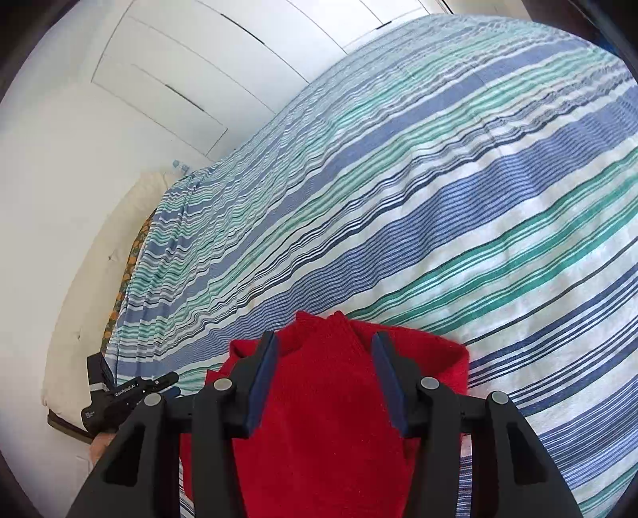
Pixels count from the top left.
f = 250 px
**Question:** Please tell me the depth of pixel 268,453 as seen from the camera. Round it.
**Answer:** 16 centimeters

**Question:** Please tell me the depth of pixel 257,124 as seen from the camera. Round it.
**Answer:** 179 centimeters

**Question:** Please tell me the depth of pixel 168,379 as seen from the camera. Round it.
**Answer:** 28 centimeters

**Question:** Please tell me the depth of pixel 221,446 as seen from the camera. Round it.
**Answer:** 5 centimeters

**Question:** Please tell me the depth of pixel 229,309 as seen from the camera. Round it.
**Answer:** 39 centimeters

